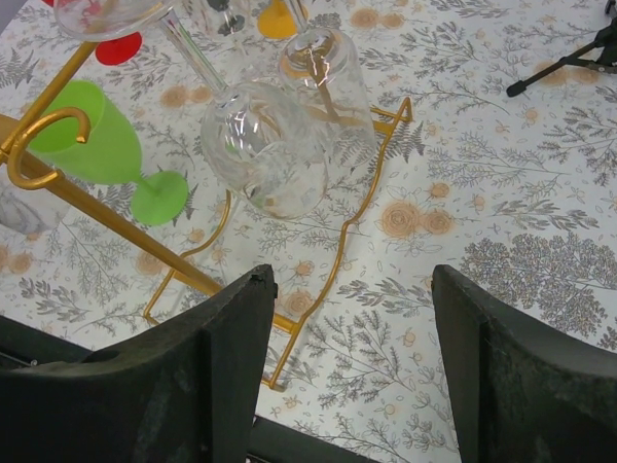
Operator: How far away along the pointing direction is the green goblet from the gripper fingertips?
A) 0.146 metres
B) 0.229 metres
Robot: B
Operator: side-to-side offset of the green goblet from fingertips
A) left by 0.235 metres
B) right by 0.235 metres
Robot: A
